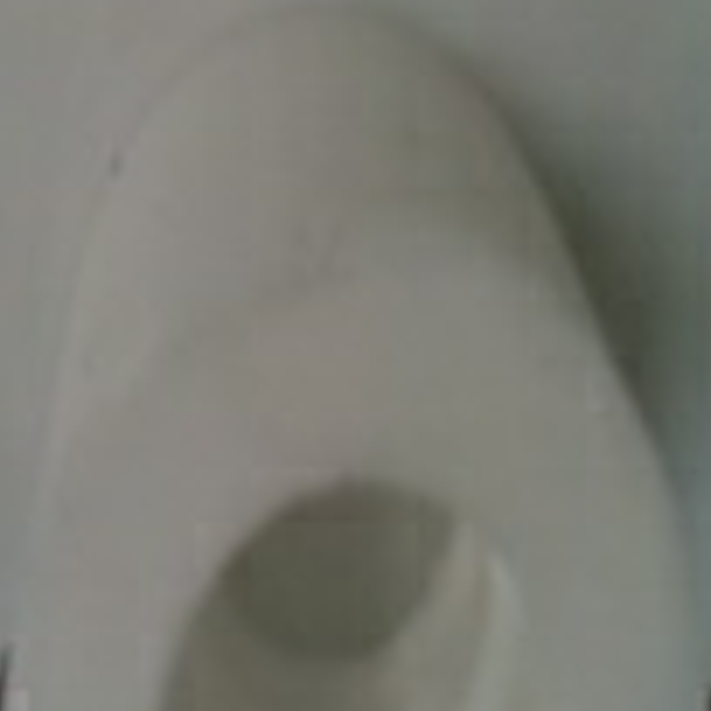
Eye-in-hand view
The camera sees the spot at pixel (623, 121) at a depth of 10.2 centimeters.
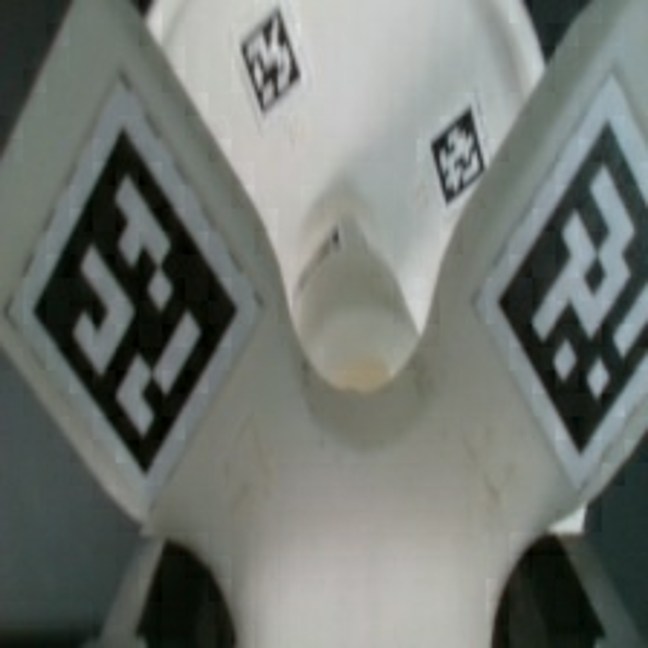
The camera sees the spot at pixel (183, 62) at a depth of 19.6 centimeters.
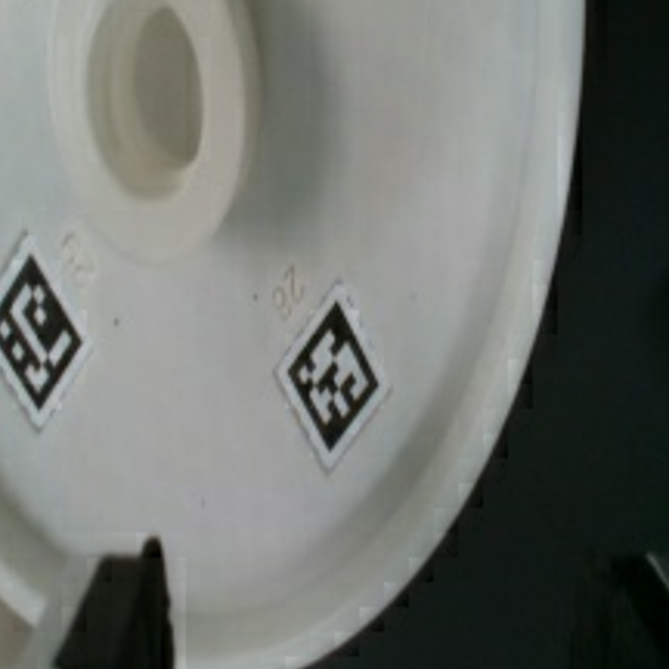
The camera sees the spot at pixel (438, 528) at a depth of 13.3 centimeters.
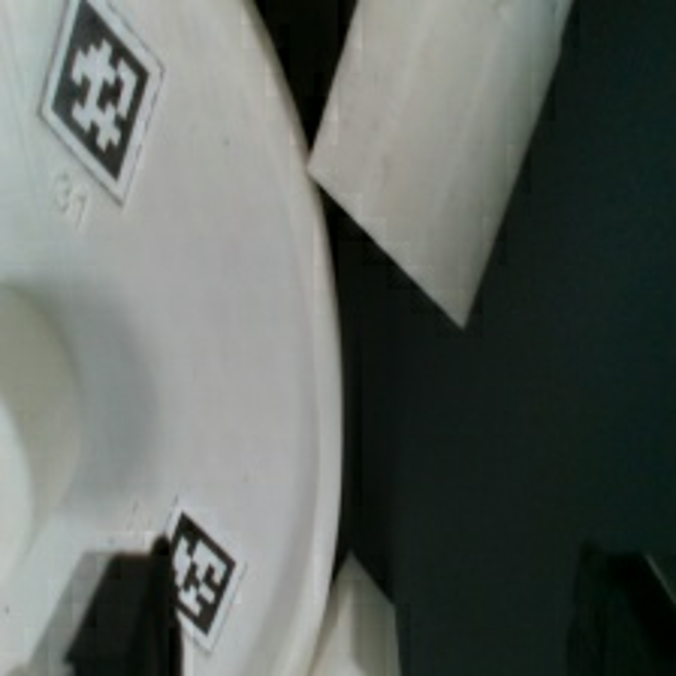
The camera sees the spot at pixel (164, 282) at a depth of 14.3 centimeters.
